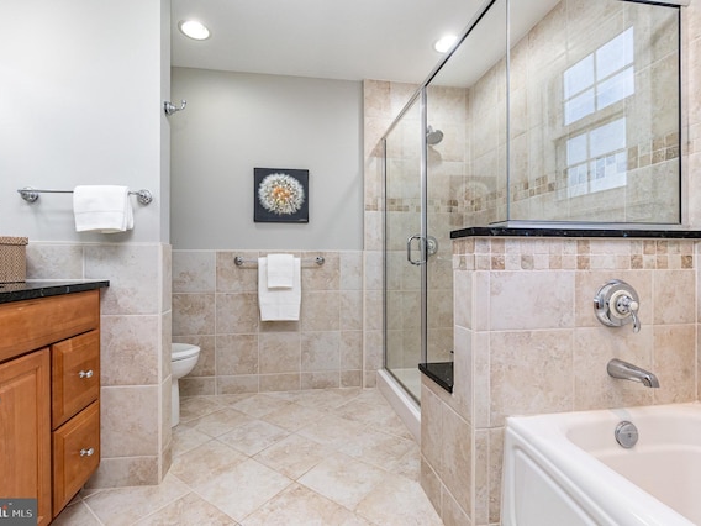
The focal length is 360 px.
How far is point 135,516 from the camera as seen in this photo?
134cm

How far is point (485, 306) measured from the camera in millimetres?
1097

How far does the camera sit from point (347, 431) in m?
2.01

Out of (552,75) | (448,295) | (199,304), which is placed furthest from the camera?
(199,304)

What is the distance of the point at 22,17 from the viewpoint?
1.45 metres

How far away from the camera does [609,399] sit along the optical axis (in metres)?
1.18

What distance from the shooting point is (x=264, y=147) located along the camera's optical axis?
263 cm

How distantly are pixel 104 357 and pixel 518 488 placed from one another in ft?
5.23

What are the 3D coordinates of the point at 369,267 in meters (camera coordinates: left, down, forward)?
(-0.14, 0.03, 2.73)

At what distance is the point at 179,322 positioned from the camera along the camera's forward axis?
2.50m

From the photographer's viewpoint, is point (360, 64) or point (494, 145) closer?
point (494, 145)

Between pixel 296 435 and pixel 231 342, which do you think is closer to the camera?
pixel 296 435

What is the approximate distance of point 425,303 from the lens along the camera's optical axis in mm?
2155

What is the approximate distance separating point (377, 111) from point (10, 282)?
2387 millimetres

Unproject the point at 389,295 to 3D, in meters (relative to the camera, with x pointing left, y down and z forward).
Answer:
(-0.29, 0.24, 2.68)

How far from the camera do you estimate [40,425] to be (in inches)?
43.5

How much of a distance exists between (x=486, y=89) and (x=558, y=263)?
1.33 meters

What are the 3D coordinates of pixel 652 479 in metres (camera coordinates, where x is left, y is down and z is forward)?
(-0.91, 0.66, 1.09)

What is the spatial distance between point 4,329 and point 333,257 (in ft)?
6.35

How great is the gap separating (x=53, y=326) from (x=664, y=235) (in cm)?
208

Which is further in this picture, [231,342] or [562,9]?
[231,342]

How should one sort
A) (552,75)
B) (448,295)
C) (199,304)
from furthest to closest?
(199,304) → (552,75) → (448,295)

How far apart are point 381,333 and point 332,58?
2.00 meters
